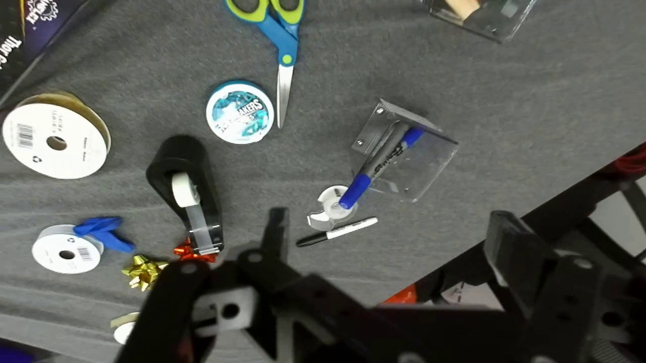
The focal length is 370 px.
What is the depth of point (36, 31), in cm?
31.2
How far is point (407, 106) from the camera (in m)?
0.491
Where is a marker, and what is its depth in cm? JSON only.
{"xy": [313, 240], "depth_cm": 61.2}
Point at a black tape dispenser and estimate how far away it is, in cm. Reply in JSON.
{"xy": [178, 172], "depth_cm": 43.8}
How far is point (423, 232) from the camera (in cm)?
65.6
